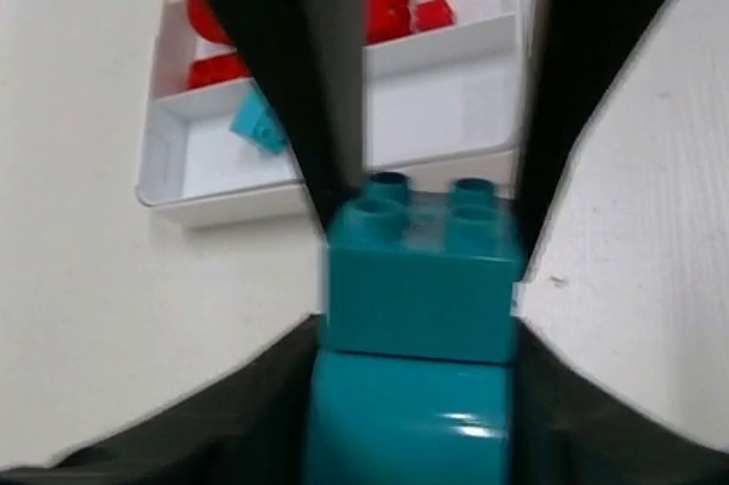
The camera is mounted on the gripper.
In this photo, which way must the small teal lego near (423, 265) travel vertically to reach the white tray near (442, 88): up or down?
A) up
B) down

A

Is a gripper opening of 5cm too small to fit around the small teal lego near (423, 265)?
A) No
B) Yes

A

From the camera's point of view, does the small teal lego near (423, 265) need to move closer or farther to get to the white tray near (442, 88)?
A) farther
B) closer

A

